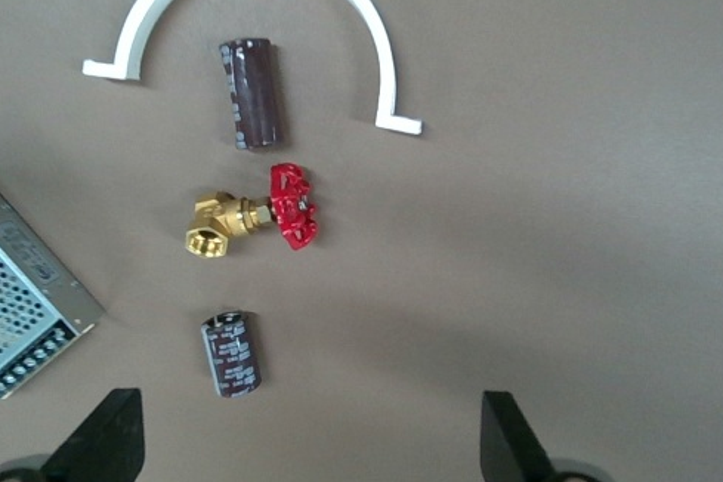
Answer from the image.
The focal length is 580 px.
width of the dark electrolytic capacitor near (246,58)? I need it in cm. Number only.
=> 2.6
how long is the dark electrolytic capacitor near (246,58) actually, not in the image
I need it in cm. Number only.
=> 6.2
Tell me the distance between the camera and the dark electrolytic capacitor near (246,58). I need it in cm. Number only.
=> 32.4
